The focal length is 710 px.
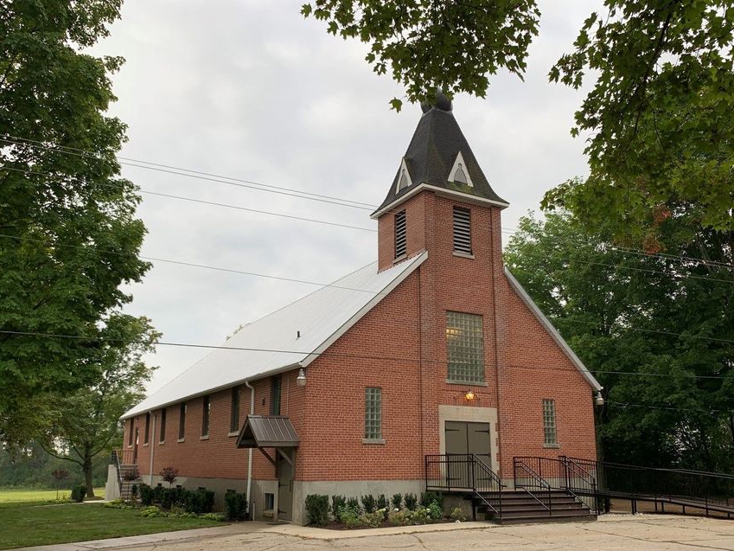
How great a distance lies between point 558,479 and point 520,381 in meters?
3.49

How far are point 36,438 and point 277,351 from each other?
1765cm

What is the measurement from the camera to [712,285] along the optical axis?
30.6 m

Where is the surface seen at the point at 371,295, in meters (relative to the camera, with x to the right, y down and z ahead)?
(0.14, 0.64, 22.77)

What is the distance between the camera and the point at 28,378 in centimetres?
1554

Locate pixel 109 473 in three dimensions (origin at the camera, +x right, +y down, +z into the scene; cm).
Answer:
(-1423, 1094, 3925)

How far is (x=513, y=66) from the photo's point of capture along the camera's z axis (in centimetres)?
890

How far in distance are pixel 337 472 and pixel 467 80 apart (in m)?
13.6

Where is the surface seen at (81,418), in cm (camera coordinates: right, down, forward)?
(-1768, 885, 4407)

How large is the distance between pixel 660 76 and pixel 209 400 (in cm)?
2302

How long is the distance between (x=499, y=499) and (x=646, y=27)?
47.2 ft

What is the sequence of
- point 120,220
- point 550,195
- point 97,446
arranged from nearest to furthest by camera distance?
point 550,195 < point 120,220 < point 97,446

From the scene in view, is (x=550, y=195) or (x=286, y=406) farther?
(x=286, y=406)

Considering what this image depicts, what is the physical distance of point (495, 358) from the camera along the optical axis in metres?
23.5

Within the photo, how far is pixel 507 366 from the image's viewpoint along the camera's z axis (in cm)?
2368

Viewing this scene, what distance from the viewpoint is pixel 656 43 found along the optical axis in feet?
25.9

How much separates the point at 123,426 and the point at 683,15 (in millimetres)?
47009

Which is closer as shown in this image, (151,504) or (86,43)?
(86,43)

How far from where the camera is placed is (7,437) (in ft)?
106

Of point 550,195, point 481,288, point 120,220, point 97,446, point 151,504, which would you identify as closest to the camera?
point 550,195

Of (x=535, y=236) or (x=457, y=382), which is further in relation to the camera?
(x=535, y=236)

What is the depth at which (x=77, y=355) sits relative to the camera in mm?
16349

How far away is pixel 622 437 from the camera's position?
3430 centimetres
